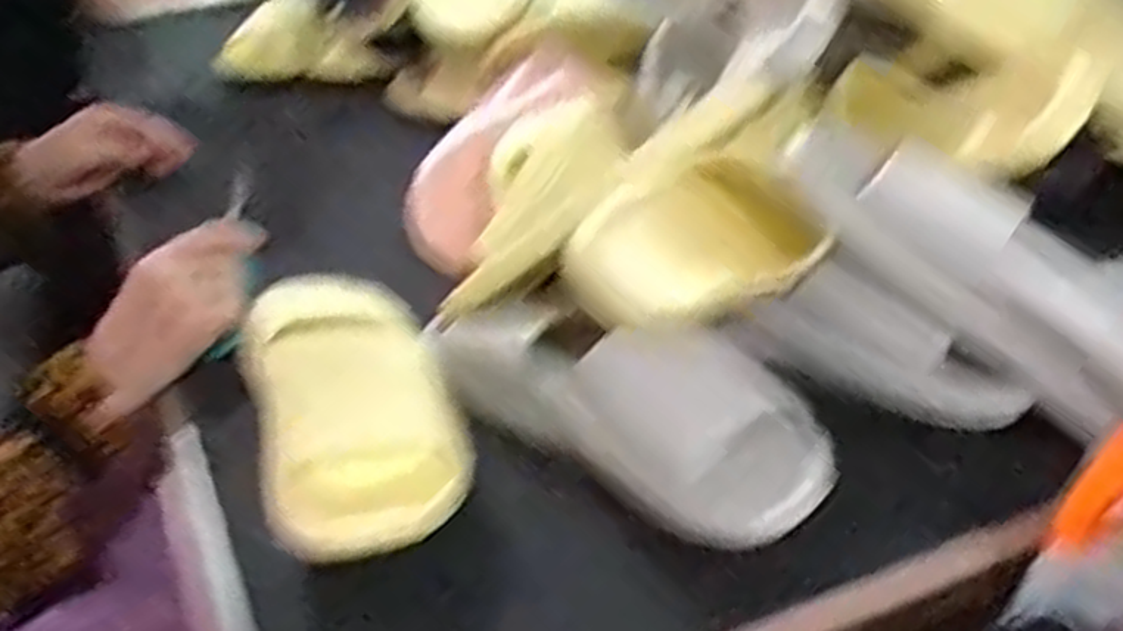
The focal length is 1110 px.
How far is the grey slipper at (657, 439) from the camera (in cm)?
63.9
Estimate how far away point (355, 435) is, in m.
0.632
